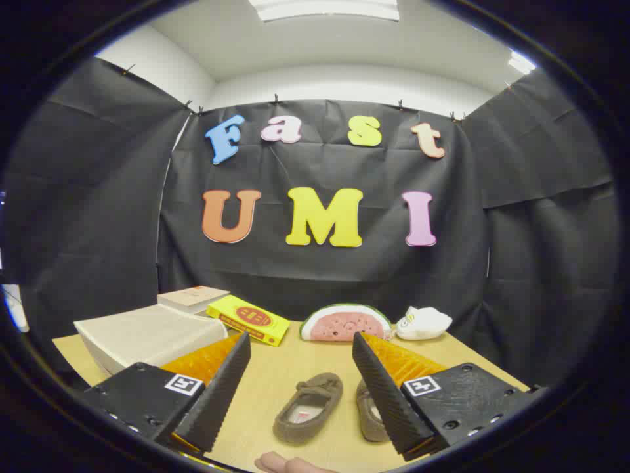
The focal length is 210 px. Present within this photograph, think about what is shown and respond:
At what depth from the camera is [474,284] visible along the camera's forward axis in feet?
2.898

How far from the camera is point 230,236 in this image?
1024 mm

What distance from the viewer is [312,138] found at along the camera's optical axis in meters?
1.050

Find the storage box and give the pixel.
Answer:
(150, 338)

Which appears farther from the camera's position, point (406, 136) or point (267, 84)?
point (267, 84)

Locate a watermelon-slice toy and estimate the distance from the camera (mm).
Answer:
(345,323), 609 mm

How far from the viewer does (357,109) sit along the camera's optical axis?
106.3cm

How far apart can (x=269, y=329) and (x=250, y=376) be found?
0.222 meters

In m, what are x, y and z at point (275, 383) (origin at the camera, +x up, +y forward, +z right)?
(-0.385, 0.362, -0.089)

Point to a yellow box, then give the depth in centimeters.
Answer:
[247,320], 60.5 centimeters

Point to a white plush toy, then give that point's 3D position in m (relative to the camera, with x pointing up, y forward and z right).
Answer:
(422, 323), at (-0.325, 0.572, 0.357)

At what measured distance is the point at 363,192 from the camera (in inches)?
39.30

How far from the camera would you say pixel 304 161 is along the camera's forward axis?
40.77 inches

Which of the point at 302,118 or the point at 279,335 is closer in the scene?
the point at 279,335

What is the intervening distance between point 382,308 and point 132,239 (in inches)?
54.50

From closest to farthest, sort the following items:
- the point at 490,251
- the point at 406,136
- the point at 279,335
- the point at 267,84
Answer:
the point at 279,335, the point at 490,251, the point at 406,136, the point at 267,84

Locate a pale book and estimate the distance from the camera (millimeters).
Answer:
[193,297], 649 millimeters

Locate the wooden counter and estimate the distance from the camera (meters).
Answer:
[311, 358], 0.501 meters

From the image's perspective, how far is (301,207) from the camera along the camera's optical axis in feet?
3.325

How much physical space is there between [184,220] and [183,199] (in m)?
0.146

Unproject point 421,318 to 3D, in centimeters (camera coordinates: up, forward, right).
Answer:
(-31.3, 58.9, 35.8)

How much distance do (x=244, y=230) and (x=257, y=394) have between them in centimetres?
86.4

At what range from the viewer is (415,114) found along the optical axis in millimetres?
1052
